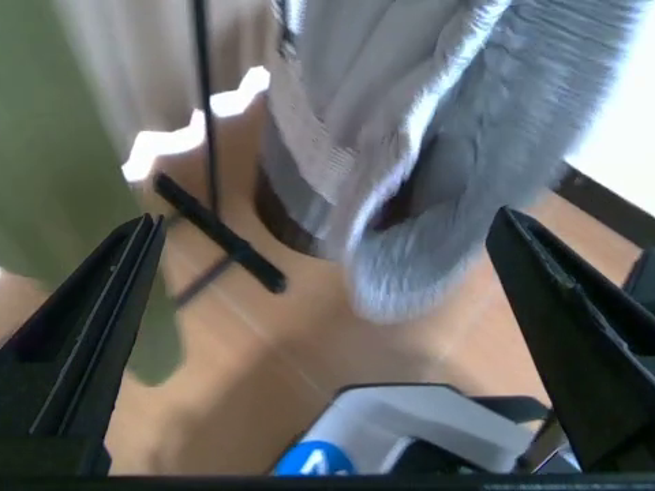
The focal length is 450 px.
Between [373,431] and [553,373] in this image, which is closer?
[553,373]

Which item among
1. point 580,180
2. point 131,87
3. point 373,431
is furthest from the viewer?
point 580,180

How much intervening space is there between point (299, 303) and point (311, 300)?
26 mm

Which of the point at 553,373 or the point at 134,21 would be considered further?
the point at 134,21

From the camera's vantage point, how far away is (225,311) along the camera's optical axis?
810mm

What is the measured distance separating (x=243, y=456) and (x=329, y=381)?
0.206m

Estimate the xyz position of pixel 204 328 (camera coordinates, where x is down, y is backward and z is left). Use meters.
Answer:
(0.152, -0.789, 0.225)

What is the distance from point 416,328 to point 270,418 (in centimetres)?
37.6

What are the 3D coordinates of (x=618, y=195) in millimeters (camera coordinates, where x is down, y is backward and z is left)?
(-143, -1313, -836)

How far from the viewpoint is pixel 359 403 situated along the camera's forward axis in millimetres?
583

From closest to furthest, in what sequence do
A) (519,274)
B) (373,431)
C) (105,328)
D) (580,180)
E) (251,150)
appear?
(105,328) → (519,274) → (373,431) → (251,150) → (580,180)

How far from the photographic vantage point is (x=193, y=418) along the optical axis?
27.91 inches

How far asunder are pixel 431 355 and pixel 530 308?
2.671 feet

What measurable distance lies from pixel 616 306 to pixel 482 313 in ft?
3.062

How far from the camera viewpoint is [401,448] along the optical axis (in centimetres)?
58.8

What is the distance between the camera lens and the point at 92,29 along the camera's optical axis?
25.03 inches

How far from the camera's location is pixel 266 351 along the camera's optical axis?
2.657ft

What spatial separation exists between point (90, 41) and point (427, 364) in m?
0.863

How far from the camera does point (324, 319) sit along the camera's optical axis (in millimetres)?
863

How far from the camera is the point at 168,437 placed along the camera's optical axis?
0.680m

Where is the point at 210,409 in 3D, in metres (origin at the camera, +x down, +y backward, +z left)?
(0.279, -0.724, 0.196)

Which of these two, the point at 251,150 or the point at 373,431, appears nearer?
the point at 373,431

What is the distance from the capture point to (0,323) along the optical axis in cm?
68.9
